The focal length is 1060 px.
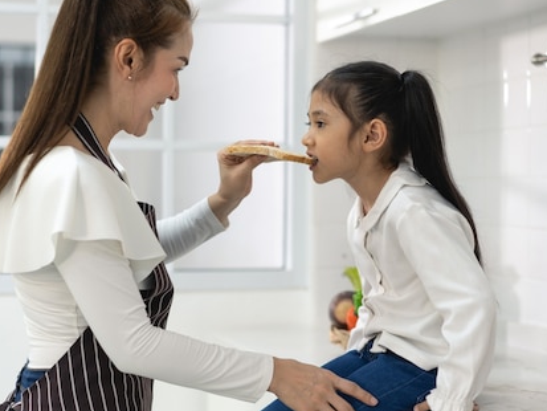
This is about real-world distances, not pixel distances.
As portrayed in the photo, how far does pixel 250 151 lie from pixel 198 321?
1.15 meters

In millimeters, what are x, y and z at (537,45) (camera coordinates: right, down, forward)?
(603, -365, 2437)

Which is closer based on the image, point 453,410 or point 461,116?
point 453,410

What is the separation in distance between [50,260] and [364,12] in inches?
52.9

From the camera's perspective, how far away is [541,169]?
2.43 m

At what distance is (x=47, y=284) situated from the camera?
1.45 meters

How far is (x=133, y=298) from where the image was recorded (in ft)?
4.60

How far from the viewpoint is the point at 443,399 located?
5.25 ft

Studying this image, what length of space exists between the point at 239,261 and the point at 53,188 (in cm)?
169

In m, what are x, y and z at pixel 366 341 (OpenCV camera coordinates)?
(0.16, 0.23, 1.79)

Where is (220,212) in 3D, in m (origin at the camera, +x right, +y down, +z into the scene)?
(-0.10, 0.01, 1.91)

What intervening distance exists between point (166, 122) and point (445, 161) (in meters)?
1.26

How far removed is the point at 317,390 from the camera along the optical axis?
1539 millimetres

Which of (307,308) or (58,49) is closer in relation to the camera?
(58,49)

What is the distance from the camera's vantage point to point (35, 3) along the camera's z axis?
2759 mm

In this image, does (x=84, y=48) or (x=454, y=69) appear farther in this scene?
(x=454, y=69)

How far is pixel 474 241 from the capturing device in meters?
1.68

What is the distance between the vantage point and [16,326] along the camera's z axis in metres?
2.74

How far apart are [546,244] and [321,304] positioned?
0.74 m

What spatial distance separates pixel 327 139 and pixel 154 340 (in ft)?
1.80

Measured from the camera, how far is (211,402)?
275cm
